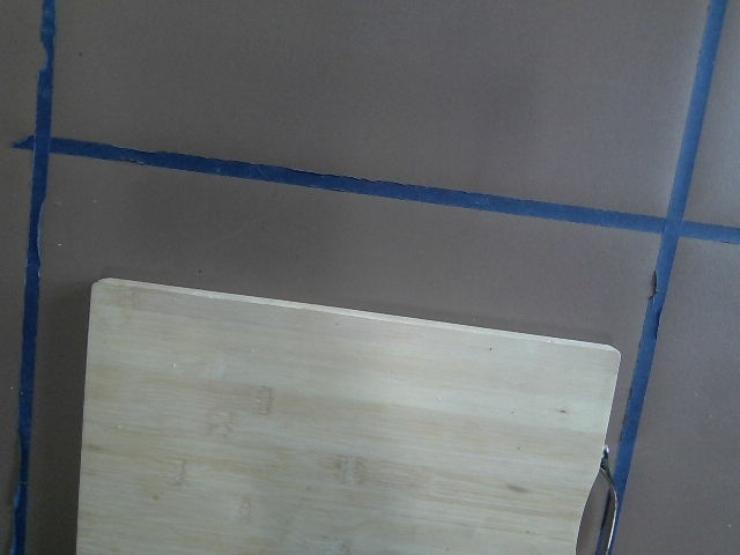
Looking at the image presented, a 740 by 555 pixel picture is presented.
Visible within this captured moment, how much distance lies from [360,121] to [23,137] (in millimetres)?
215

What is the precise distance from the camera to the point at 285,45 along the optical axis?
33.2 cm

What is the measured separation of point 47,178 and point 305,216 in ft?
0.550

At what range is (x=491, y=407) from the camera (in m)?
0.342

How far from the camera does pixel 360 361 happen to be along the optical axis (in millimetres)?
341

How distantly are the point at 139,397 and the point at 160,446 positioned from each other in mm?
35

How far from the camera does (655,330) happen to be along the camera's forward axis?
34.8 centimetres

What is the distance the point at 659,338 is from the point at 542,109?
0.547ft

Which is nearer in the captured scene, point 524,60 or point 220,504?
point 524,60

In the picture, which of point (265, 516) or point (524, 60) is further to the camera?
point (265, 516)

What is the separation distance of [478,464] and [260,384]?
150mm

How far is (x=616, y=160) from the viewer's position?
1.103ft

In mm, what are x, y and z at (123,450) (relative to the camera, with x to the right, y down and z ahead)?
(-162, 114, 349)

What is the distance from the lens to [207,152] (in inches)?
13.39

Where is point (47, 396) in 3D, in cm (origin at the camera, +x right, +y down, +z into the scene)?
(-21.8, 8.1, 35.9)

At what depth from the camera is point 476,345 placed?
13.30 inches

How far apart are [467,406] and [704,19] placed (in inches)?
11.04

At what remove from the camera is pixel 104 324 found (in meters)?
0.340

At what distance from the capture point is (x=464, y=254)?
344 millimetres

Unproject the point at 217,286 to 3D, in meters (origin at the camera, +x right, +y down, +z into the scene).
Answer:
(-0.100, 0.007, 0.350)
